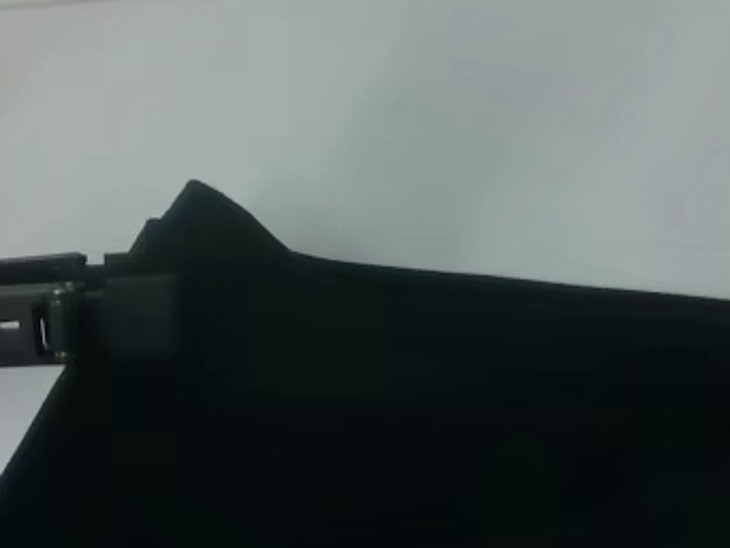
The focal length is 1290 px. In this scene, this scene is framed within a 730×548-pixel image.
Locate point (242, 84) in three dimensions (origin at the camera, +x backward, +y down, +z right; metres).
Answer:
(-0.516, -0.075, -0.049)

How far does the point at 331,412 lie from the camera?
0.370 meters

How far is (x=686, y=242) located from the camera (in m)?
0.345

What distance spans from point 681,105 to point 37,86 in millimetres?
349

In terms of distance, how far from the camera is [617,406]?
0.322 meters

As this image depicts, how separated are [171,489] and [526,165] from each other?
5.73 inches

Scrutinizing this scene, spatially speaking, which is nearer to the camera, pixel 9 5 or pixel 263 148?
pixel 263 148

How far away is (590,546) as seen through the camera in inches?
11.81

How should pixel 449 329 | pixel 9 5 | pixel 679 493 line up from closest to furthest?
pixel 679 493 → pixel 449 329 → pixel 9 5

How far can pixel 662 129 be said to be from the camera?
0.374 m

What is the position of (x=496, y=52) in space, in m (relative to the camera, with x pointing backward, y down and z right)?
(-0.438, -0.074, 0.044)

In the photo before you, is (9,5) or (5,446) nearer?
(5,446)

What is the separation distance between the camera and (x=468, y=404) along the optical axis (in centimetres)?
34.5

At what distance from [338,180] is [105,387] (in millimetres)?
106

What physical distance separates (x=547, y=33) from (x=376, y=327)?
4.69 inches

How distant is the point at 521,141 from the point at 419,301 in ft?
0.208

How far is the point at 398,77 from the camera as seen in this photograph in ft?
1.509

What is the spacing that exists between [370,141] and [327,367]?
0.327ft

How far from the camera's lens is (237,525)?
1.194 ft

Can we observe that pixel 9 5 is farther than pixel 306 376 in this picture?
Yes

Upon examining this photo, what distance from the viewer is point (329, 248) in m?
0.425

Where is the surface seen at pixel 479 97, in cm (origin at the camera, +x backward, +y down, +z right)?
(-42.9, -5.8, 3.7)

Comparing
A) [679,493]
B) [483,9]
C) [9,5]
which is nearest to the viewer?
[679,493]
